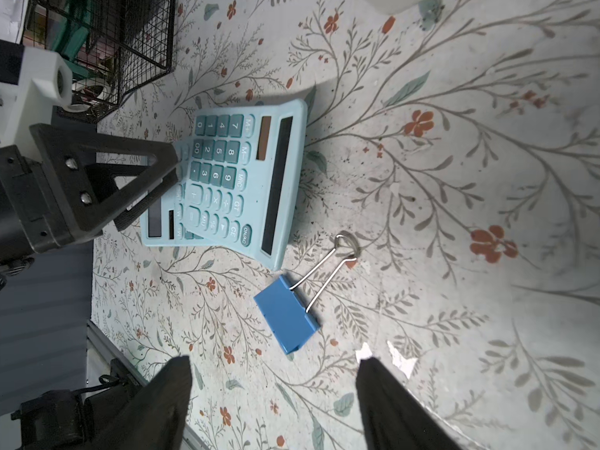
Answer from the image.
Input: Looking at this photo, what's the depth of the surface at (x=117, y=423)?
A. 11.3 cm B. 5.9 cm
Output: B
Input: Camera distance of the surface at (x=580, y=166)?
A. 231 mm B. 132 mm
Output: B
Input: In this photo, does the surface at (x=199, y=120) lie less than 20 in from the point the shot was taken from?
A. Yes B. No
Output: A
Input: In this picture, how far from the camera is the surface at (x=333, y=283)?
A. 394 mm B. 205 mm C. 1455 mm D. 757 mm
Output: B
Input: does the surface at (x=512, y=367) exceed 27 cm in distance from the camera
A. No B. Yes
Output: A
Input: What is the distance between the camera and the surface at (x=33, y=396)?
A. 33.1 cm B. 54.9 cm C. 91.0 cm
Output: B
